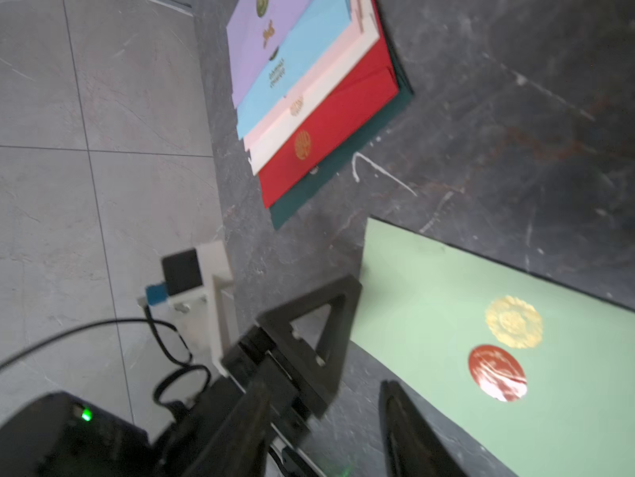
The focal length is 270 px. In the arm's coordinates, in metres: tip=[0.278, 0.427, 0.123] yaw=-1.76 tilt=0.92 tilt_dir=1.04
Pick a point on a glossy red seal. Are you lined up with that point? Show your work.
Glossy red seal: pixel (497, 373)
Going straight down, the gripper lands at: (471, 306)
Error right in the image ≈ 0.018 m
Error up in the image ≈ -0.033 m
Image right, in the arm's axes = (cos(yaw), sin(yaw)) = (cos(-1.76), sin(-1.76)) = (-0.188, -0.982)
Image up, in the arm's axes = (-sin(yaw), cos(yaw)) = (0.982, -0.188)
Move = error right * image right + error up * image up = 0.018 * (-0.188, -0.982) + (-0.033) * (0.982, -0.188) = (-0.036, -0.011) m
Target = tip + move = (0.278, 0.427) + (-0.036, -0.011) = (0.242, 0.416) m
Distance to move = sqrt((-0.036)^2 + (-0.011)^2) = 0.038 m
Lined up (within 0.02 m)? 0.038 >= 0.02, so no
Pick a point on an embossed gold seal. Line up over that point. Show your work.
Embossed gold seal: pixel (514, 322)
Going straight down, the gripper lands at: (471, 306)
Error right in the image ≈ 0.024 m
Error up in the image ≈ -0.001 m
Image right, in the arm's axes = (cos(yaw), sin(yaw)) = (cos(-1.76), sin(-1.76)) = (-0.188, -0.982)
Image up, in the arm's axes = (-sin(yaw), cos(yaw)) = (0.982, -0.188)
Move = error right * image right + error up * image up = 0.024 * (-0.188, -0.982) + (-0.001) * (0.982, -0.188) = (-0.005, -0.023) m
Target = tip + move = (0.278, 0.427) + (-0.005, -0.023) = (0.273, 0.404) m
Distance to move = sqrt((-0.005)^2 + (-0.023)^2) = 0.024 m
Lined up to begin with (within 0.02 m)? 0.024 >= 0.02, so no
